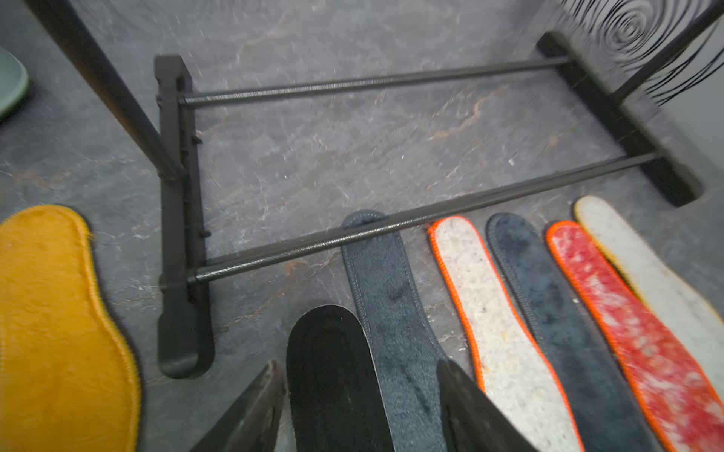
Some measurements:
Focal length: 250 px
[INFO] fingertip aim correction toward the orange-yellow insole: 20 cm left, then 8 cm down
[INFO] the orange-yellow insole along-axis offset from the fingertips: 5 cm
